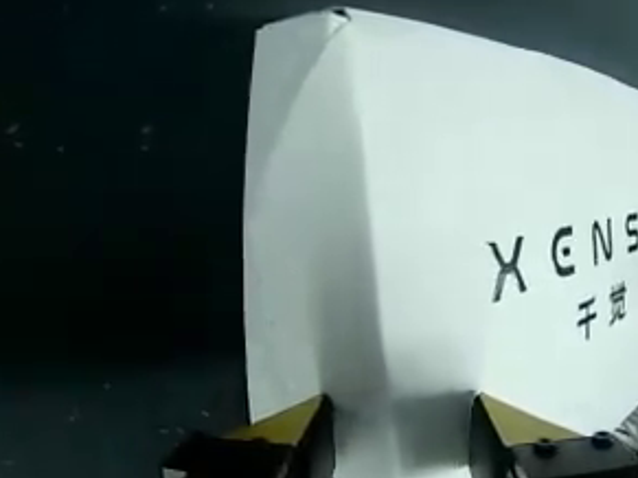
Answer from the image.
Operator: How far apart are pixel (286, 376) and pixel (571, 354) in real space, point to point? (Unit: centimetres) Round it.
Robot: It's about 9 centimeters.
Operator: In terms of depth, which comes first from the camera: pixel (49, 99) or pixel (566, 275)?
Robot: Pixel (49, 99), I think.
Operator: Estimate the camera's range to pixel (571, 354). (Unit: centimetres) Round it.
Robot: Around 13 centimeters.
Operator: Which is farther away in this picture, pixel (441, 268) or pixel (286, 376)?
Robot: Pixel (286, 376) is farther.
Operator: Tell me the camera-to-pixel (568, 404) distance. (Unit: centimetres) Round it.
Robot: Roughly 14 centimeters.
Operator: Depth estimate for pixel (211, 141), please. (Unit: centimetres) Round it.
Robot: I'd say 13 centimeters.
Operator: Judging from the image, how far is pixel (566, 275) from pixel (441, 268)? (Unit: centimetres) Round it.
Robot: Looks like 5 centimeters.
